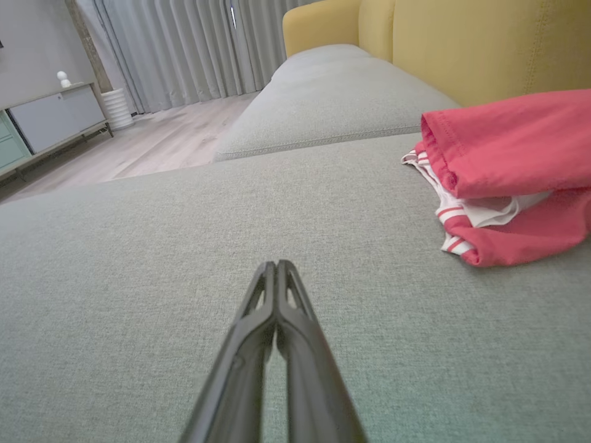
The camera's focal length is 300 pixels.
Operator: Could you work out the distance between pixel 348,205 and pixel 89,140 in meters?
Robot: 3.39m
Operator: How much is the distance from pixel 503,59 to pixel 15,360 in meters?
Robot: 0.76m
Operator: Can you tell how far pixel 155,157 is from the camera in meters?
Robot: 1.95m
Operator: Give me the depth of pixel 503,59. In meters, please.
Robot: 0.56m
